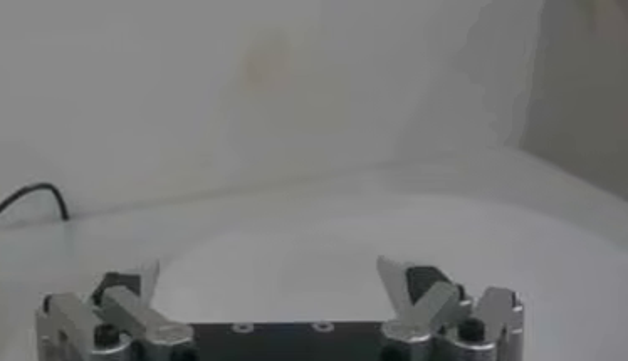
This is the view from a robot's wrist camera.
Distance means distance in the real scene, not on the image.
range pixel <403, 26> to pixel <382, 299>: 344 millimetres
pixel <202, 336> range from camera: 162 millimetres
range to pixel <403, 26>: 614 millimetres
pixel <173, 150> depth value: 606 millimetres
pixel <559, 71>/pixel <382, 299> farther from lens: pixel <559, 71>
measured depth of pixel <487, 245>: 424 millimetres
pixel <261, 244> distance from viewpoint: 456 millimetres
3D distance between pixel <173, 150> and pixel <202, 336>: 468 millimetres
